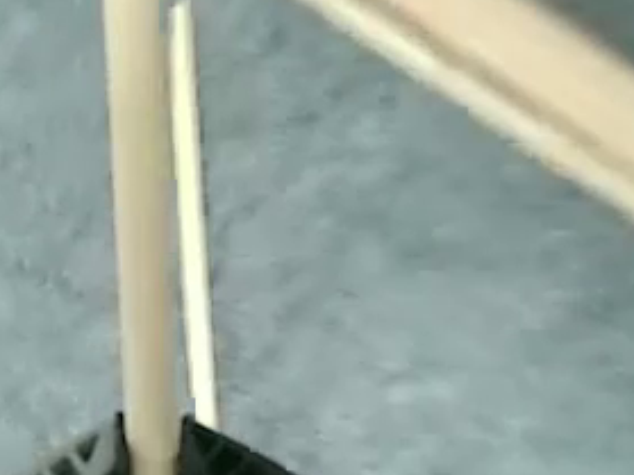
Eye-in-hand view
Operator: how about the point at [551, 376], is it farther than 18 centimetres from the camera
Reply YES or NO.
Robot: YES
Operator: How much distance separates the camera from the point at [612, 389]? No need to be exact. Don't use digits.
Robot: twenty-four centimetres
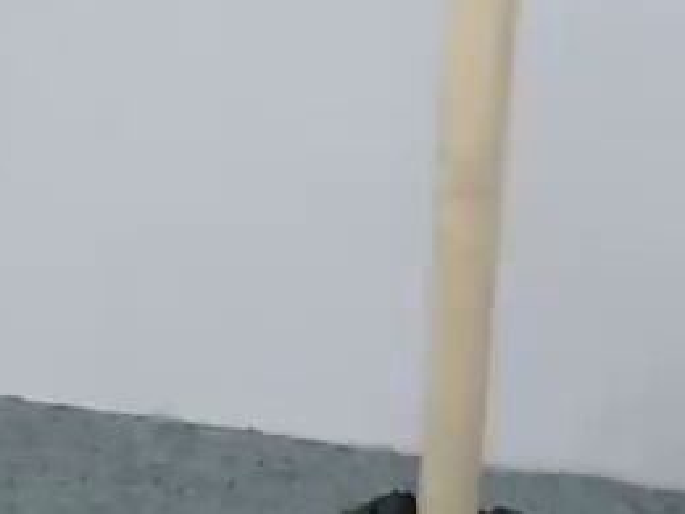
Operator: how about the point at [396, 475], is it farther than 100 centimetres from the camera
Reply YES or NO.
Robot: NO
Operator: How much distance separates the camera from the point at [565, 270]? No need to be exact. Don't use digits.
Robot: fifty-nine centimetres
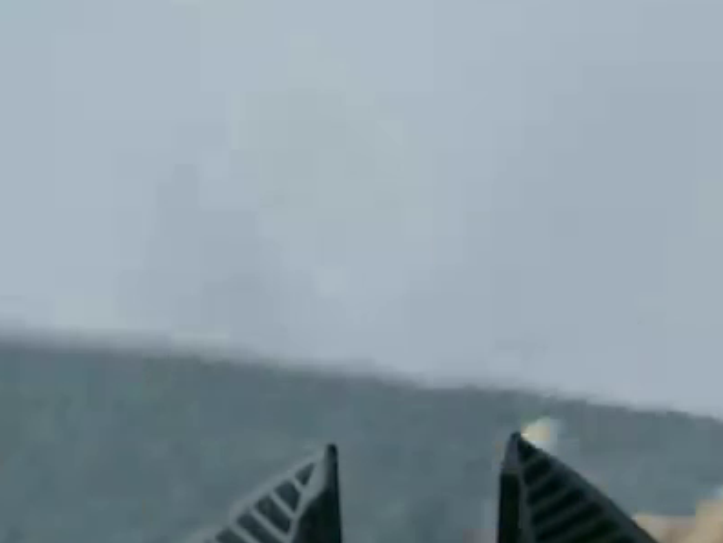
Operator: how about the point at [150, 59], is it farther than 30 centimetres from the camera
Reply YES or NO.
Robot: YES
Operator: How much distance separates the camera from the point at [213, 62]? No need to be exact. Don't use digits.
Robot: thirty-nine centimetres
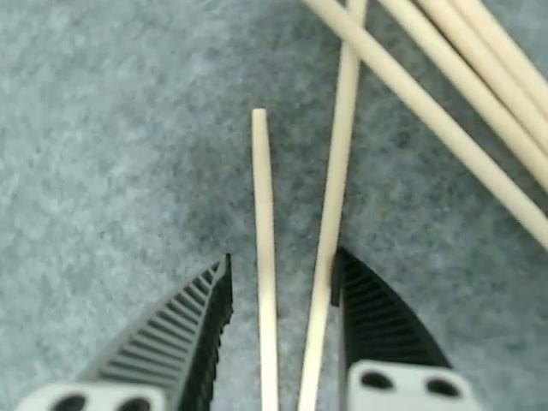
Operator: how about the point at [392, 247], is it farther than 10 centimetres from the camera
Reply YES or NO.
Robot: YES
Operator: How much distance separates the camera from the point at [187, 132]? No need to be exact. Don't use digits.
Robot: thirteen centimetres
